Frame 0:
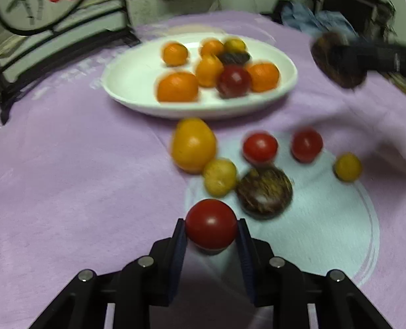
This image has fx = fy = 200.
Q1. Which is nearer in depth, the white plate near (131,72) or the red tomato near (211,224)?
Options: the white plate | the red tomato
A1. the red tomato

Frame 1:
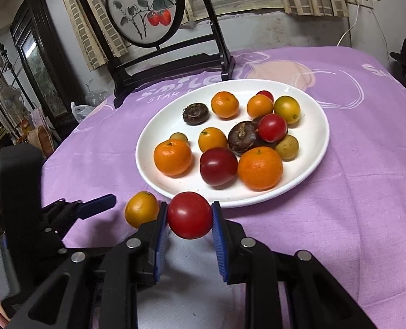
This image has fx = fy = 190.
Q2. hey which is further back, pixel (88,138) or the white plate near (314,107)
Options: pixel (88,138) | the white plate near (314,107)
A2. pixel (88,138)

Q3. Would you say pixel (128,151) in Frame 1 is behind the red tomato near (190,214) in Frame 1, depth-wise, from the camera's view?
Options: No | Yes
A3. Yes

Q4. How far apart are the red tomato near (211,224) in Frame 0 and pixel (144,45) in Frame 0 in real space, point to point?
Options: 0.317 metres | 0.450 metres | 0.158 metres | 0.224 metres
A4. 0.317 metres

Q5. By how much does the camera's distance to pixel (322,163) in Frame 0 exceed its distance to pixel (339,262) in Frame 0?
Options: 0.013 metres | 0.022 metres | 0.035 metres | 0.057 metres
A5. 0.057 metres

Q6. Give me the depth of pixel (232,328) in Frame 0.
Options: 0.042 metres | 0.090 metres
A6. 0.090 metres

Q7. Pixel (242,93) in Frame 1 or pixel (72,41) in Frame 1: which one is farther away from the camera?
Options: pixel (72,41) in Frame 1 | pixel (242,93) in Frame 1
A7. pixel (72,41) in Frame 1

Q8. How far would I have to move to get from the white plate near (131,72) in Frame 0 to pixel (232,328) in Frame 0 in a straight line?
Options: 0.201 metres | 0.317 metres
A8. 0.317 metres

